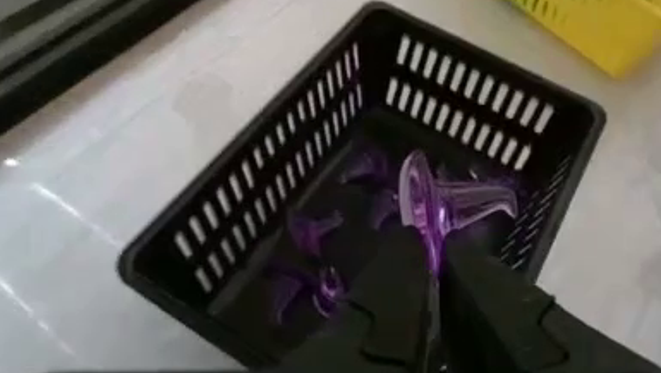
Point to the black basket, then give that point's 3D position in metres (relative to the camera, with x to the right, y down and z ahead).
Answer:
[342, 102], at (0.006, -0.038, 0.248)

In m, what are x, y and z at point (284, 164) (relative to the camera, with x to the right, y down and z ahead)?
(-0.018, -0.009, 0.225)

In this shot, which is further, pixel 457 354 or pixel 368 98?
pixel 368 98

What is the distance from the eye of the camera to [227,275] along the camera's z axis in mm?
219

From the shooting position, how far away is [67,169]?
0.839ft

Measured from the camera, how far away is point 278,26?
0.310m

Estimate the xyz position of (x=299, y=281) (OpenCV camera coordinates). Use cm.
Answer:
(-1.1, 3.7, 22.3)

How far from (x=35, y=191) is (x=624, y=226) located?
0.262 metres

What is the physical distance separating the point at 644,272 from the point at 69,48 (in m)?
0.285

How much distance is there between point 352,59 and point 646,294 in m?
0.162

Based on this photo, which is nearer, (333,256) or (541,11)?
(333,256)

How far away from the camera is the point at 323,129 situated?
243mm

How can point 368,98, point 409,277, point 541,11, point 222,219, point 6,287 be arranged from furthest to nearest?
point 541,11, point 368,98, point 6,287, point 222,219, point 409,277

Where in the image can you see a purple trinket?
(433, 201)

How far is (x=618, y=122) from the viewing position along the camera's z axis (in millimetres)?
280

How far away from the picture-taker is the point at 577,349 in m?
0.061

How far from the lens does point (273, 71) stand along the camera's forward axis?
0.292 m

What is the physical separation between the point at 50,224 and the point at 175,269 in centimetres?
8.2

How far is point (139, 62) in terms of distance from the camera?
291 mm
